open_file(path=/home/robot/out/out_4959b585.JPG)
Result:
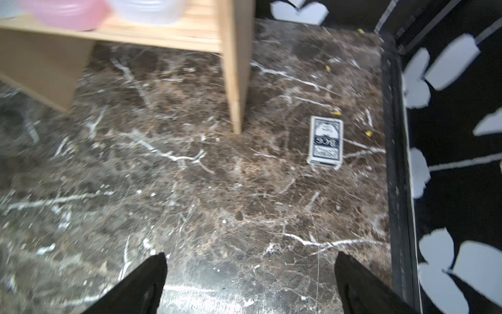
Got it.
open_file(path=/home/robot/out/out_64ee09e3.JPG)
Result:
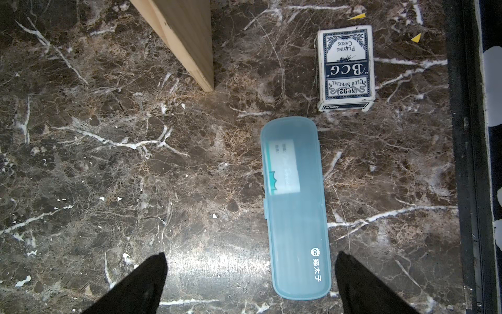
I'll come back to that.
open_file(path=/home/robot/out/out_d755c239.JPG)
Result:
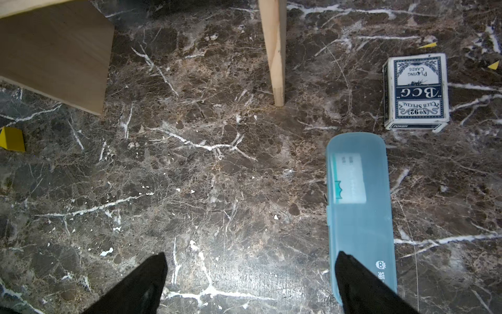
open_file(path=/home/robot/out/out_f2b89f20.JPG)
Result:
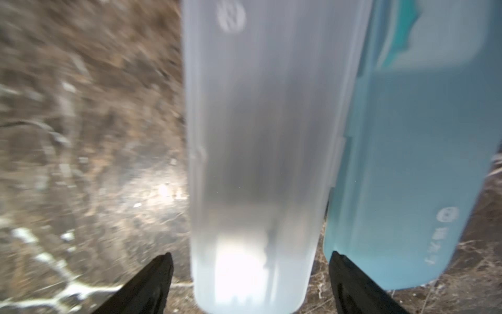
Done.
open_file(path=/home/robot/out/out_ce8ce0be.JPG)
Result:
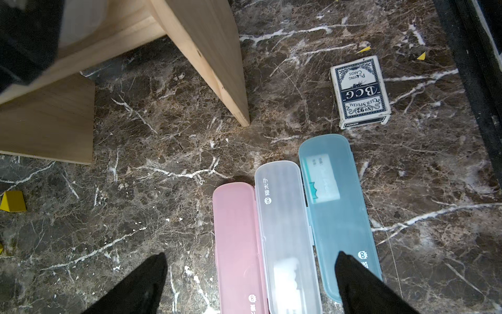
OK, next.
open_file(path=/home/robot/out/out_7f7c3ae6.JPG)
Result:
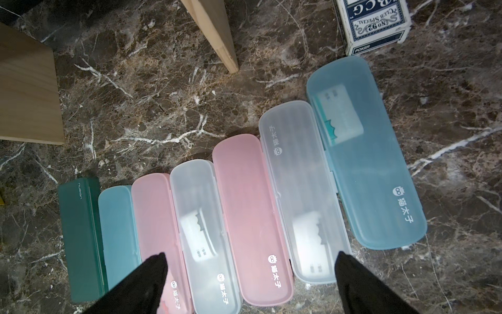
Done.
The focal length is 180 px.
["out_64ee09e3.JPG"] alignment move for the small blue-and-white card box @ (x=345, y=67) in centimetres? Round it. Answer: You point straight at the small blue-and-white card box @ (x=345, y=67) after moving 12 cm right and 9 cm up.
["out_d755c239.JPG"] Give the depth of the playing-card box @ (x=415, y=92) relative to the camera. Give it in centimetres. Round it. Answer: The distance from the camera to the playing-card box @ (x=415, y=92) is 24 cm.
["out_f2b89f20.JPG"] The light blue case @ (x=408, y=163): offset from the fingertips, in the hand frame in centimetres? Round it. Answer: The gripper-frame move from the fingertips to the light blue case @ (x=408, y=163) is 9 cm right, 4 cm up and 2 cm forward.
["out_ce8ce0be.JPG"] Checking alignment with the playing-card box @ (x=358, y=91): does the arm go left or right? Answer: Horizontally, the playing-card box @ (x=358, y=91) is offset from the gripper to the right.
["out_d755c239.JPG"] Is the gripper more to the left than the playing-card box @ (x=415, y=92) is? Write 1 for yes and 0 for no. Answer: 1
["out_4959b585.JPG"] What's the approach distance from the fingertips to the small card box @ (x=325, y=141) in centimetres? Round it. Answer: The approach depth from the fingertips to the small card box @ (x=325, y=141) is about 28 cm.
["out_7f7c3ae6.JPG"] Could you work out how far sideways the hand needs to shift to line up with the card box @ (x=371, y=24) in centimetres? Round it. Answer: The left/right gap between the gripper fingers and the card box @ (x=371, y=24) measures 15 cm right.
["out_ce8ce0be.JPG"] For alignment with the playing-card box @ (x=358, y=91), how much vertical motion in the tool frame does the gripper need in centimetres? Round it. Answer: Aligning the fingers with the playing-card box @ (x=358, y=91), as seen in the wrist camera, takes a vertical move of 6 cm up.
